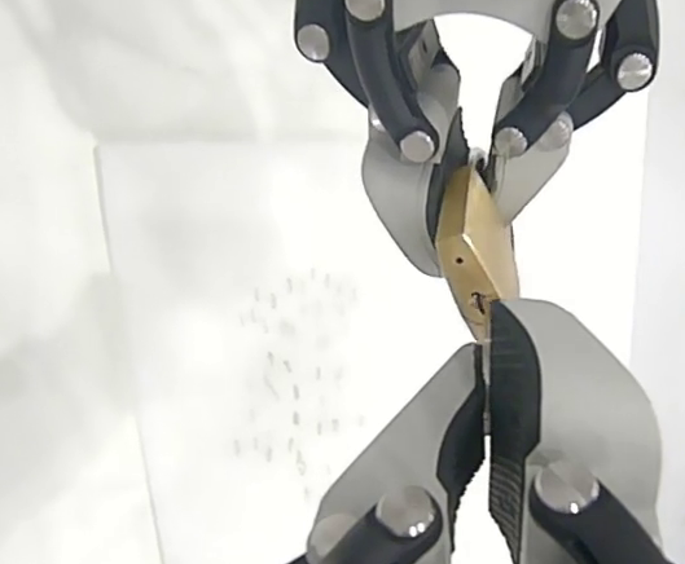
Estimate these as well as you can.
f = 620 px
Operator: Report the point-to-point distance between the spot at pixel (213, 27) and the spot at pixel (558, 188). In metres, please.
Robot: The 3D distance between the spot at pixel (213, 27) and the spot at pixel (558, 188) comes to 0.246 m.
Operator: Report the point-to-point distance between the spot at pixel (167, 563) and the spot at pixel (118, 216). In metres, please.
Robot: The 3D distance between the spot at pixel (167, 563) and the spot at pixel (118, 216) comes to 0.175 m.
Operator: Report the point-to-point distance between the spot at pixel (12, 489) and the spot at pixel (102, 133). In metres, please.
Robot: The 3D distance between the spot at pixel (12, 489) and the spot at pixel (102, 133) comes to 0.163 m.
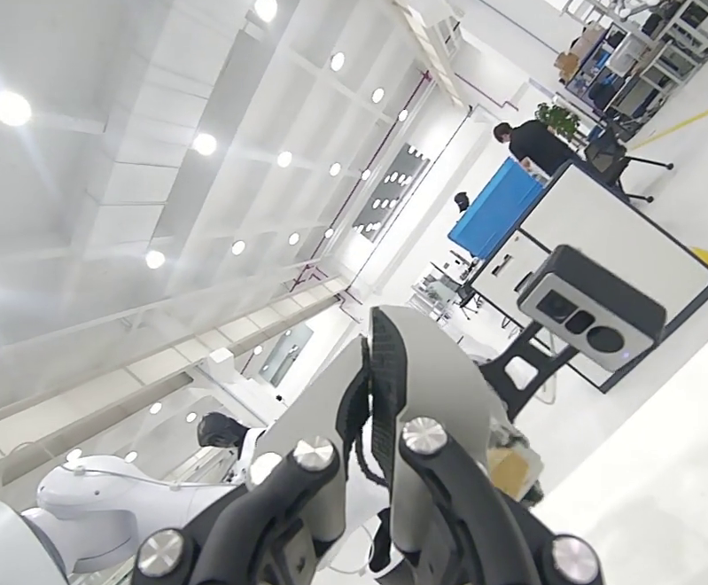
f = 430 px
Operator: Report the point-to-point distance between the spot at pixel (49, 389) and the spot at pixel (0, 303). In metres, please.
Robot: The 3D distance between the spot at pixel (49, 389) and the spot at pixel (0, 303) comes to 1.293 m.
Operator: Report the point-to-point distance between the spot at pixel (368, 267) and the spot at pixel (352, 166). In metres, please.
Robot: The 3D distance between the spot at pixel (368, 267) and the spot at pixel (352, 166) comes to 1.564 m.
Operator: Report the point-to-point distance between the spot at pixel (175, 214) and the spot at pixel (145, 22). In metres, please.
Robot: The 3D distance between the spot at pixel (175, 214) and the spot at pixel (145, 22) comes to 1.750 m.
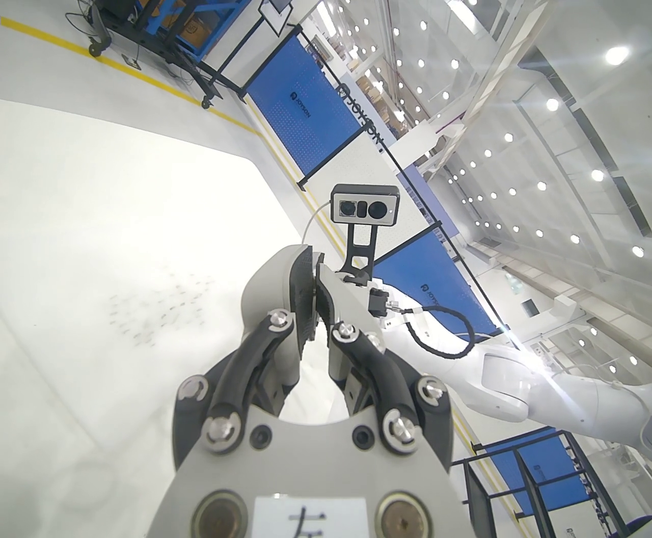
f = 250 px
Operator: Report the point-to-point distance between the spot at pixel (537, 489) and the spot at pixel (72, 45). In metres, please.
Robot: The 3D distance between the spot at pixel (537, 489) and the spot at pixel (72, 45) comes to 4.203 m.
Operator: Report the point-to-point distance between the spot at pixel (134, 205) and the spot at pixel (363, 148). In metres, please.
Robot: The 3D distance between the spot at pixel (134, 205) and the spot at pixel (363, 148) comes to 3.162 m.
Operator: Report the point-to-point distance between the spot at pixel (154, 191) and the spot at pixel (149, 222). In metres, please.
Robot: The 3D distance between the spot at pixel (154, 191) and the spot at pixel (149, 222) comes to 0.065 m.
